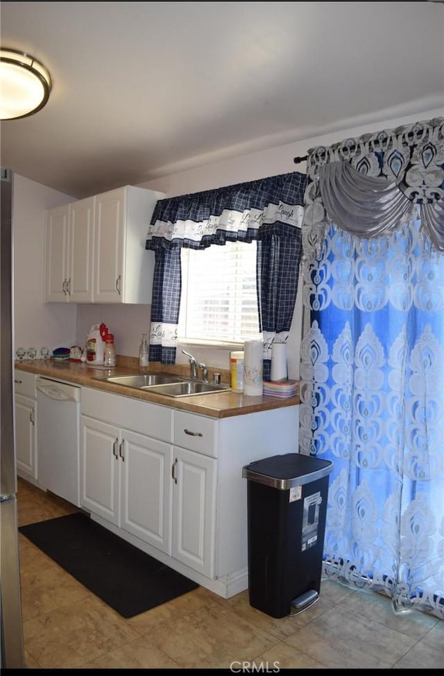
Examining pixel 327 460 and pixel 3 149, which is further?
pixel 3 149

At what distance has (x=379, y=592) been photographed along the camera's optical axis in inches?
97.5

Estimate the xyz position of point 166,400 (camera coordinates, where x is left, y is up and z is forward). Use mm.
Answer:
(280, -317, 2604)

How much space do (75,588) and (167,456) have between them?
0.75m

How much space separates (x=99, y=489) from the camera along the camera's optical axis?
10.3ft

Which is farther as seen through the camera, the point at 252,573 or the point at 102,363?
the point at 102,363

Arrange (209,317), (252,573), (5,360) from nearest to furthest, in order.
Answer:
(5,360), (252,573), (209,317)

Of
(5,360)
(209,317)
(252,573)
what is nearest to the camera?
(5,360)

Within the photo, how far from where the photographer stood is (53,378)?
3.58 meters

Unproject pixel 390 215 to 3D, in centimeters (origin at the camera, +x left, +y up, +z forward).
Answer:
(-76, 55, 231)

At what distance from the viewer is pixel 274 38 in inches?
79.4

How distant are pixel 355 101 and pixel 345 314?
98 cm

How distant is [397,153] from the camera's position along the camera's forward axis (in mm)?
2283

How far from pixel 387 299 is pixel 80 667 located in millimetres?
1967

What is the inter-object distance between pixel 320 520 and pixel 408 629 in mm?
556

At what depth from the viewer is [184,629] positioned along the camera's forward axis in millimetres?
2174

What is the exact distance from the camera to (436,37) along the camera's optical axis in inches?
75.0

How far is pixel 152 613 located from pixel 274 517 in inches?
27.4

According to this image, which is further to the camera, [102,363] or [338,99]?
[102,363]

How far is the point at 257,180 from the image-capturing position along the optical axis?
300 cm

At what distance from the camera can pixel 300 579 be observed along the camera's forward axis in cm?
234

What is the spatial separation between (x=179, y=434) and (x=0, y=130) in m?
2.24

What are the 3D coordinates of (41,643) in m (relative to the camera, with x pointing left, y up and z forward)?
(0.72, -1.22, 2.06)
